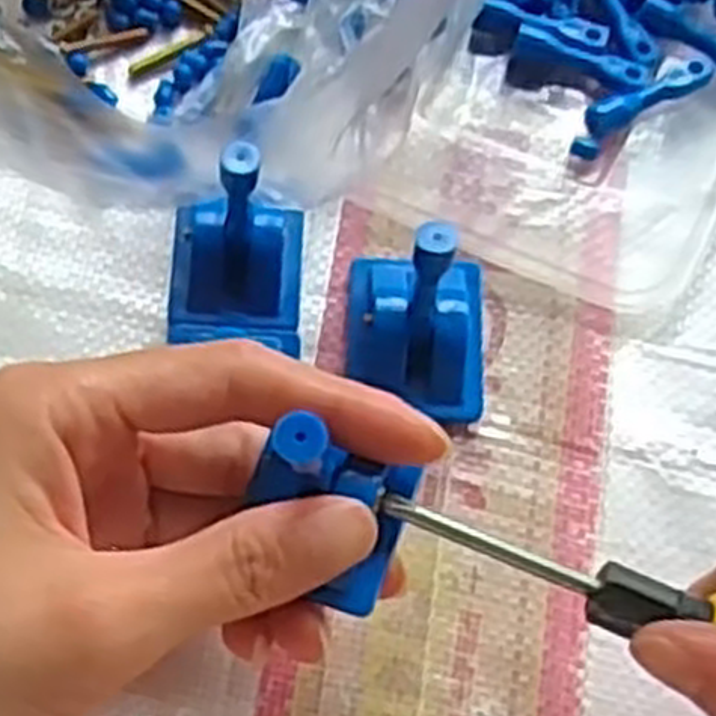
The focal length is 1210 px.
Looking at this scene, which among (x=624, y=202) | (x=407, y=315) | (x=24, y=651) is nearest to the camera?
(x=24, y=651)

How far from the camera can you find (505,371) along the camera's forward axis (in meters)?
0.321

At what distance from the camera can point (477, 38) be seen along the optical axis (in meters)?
0.364

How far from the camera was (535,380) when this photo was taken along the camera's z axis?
320 mm

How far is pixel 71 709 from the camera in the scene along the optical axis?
214 millimetres

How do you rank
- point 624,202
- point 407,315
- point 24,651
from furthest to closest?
1. point 624,202
2. point 407,315
3. point 24,651

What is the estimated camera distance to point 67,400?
0.765 ft

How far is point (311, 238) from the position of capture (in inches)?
13.02

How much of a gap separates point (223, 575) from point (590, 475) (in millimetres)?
118

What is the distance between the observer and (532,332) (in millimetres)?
326

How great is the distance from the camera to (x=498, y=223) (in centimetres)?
33.8

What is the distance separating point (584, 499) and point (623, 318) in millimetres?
52

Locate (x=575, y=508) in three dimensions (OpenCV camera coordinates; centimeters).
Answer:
(5.3, 3.8, 30.6)

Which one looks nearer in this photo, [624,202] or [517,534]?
[517,534]

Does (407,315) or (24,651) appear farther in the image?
(407,315)

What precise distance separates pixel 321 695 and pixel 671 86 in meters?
0.192

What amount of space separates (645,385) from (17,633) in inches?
7.13

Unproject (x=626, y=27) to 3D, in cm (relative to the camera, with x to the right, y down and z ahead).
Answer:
(7.3, -9.1, 35.8)

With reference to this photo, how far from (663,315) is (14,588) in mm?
192

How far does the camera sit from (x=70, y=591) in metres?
0.212

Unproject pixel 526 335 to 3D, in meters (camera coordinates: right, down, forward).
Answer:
(0.043, -0.005, 0.325)

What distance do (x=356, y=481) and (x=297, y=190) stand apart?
0.093m
